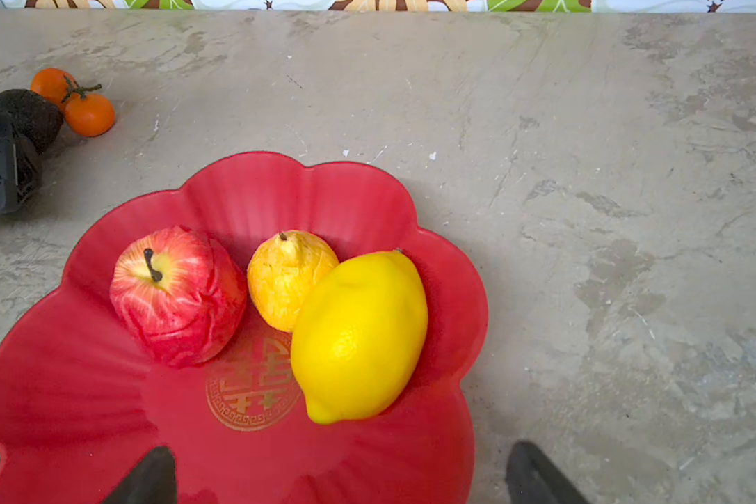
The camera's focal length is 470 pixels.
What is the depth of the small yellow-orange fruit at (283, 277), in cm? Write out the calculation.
Physical span ~ 5.3 cm
Edges: (259, 312), (313, 234)
Span in pixels = sqrt((313 - 259)**2 + (312 - 234)**2) = 95 px
Distance from the camera = focal length * physical span / span in pixels = 470 * 5.3 / 95 = 26.2 cm
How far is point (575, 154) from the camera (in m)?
0.358
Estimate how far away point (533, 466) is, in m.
0.080
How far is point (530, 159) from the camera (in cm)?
36.1
